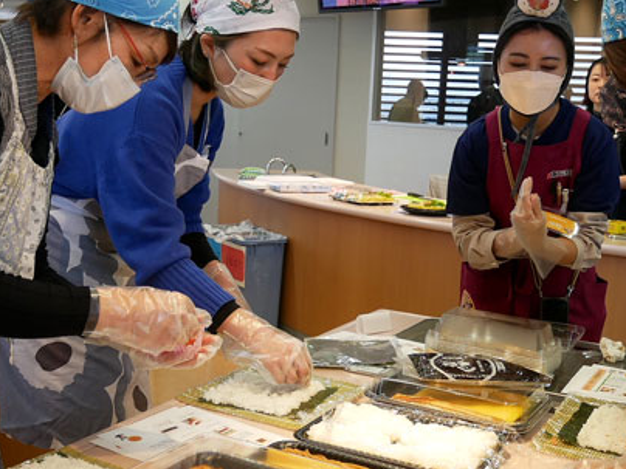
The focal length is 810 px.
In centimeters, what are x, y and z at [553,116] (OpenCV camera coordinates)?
(75, -37, 249)

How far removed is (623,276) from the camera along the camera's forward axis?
374 cm

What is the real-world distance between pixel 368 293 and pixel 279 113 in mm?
4886

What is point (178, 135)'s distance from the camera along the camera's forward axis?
201 centimetres

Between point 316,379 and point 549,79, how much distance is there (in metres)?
1.11

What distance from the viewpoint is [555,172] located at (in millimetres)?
2478

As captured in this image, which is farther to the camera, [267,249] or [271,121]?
[271,121]

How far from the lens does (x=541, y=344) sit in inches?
82.7

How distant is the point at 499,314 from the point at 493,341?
0.27m

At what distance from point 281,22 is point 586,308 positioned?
1367mm

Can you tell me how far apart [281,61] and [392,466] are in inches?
43.6

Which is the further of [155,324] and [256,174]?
[256,174]

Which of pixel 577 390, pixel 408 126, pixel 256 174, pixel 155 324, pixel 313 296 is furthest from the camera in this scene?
pixel 408 126

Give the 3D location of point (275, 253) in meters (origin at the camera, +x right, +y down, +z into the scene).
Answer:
(-0.25, 0.13, 5.43)

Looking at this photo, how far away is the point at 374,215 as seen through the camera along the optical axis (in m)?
4.73

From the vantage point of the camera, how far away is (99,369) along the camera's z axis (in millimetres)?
2051

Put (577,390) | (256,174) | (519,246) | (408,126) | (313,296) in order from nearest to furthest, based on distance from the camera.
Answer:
(577,390), (519,246), (313,296), (256,174), (408,126)

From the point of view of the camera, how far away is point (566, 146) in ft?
8.13

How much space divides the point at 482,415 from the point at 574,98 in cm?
593

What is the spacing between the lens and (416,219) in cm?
450

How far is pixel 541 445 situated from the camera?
1.61m

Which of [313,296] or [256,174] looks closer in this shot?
[313,296]

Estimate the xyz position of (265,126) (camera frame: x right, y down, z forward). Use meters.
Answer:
(-0.55, -1.27, 9.59)
